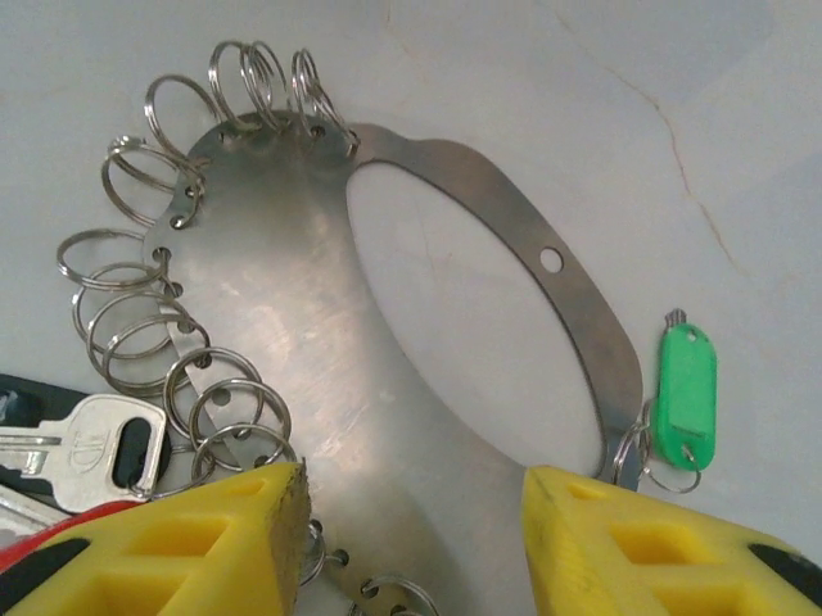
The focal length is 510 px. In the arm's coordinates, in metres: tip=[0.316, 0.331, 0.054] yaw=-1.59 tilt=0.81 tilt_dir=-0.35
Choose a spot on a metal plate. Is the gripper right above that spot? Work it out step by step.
Metal plate: pixel (412, 493)
Where the gripper would land: (365, 480)
Error right in the picture ≈ 0.012 m
Error up in the picture ≈ -0.004 m
Picture right, in the arm's axes = (cos(yaw), sin(yaw)) = (cos(-1.59), sin(-1.59)) = (-0.019, -1.000)
Picture up, in the arm's axes = (-sin(yaw), cos(yaw)) = (1.000, -0.019)
Move = error right × picture right + error up × picture up = 0.012 × (-0.019, -1.000) + (-0.004) × (1.000, -0.019) = (-0.004, -0.012) m
Goal = tip + move = (0.316, 0.331) + (-0.004, -0.012) = (0.312, 0.319) m
Distance to move = √((-0.004)² + (-0.012)²) = 0.013 m
Lined up (within 0.02 m)? 0.013 < 0.02, so yes
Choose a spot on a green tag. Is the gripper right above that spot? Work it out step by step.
Green tag: pixel (683, 413)
Where the gripper would land: (365, 480)
Error right in the picture ≈ 0.104 m
Error up in the picture ≈ 0.020 m
Picture right, in the arm's axes = (cos(yaw), sin(yaw)) = (cos(-1.59), sin(-1.59)) = (-0.019, -1.000)
Picture up, in the arm's axes = (-sin(yaw), cos(yaw)) = (1.000, -0.019)
Move = error right × picture right + error up × picture up = 0.104 × (-0.019, -1.000) + 0.020 × (1.000, -0.019) = (0.018, -0.104) m
Goal = tip + move = (0.316, 0.331) + (0.018, -0.104) = (0.334, 0.227) m
Distance to move = √(0.018² + (-0.104)²) = 0.106 m
Lined up (within 0.02 m)? 0.106 ≥ 0.02, so no
